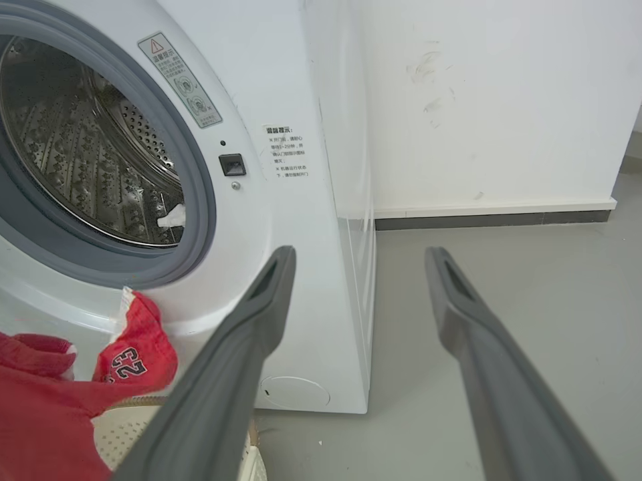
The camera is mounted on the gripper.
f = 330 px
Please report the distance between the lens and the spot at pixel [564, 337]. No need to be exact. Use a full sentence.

Relative to the camera, the spot at pixel [564, 337] sits at a depth of 61 centimeters.

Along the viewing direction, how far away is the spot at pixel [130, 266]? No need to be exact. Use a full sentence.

Along the camera's viewing axis, the spot at pixel [130, 266] is 48 centimeters out.

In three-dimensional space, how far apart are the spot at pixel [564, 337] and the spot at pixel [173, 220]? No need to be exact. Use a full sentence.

The spot at pixel [564, 337] and the spot at pixel [173, 220] are 75 centimeters apart.

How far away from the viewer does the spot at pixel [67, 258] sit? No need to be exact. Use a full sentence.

The range from the camera to the spot at pixel [67, 258] is 47 centimeters.

